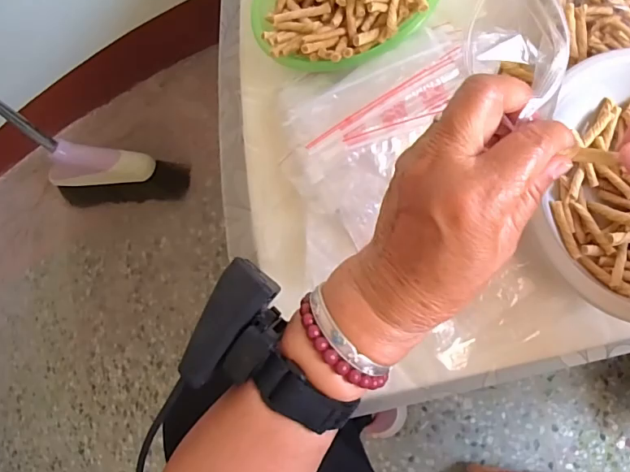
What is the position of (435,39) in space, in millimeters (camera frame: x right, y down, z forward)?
(84, -160, 377)

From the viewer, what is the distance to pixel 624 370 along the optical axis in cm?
66.4

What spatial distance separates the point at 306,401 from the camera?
252mm

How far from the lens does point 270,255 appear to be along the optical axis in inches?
16.39

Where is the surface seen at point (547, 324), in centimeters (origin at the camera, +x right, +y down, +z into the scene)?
(16.9, 6.4, 33.2)

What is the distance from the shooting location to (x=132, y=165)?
86.8 centimetres

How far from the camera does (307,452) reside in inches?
10.69

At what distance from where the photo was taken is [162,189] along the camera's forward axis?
0.975 metres

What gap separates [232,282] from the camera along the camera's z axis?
268 mm

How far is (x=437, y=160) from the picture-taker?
203 mm

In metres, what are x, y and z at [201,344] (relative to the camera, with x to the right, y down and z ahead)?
(-0.065, 0.055, 0.267)

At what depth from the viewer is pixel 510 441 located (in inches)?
27.83
